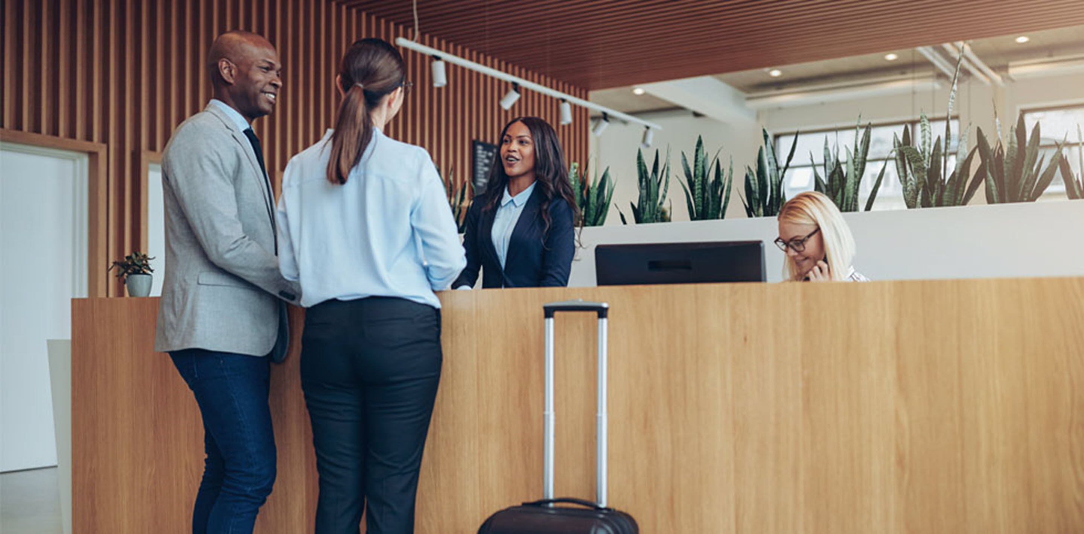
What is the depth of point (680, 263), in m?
2.111
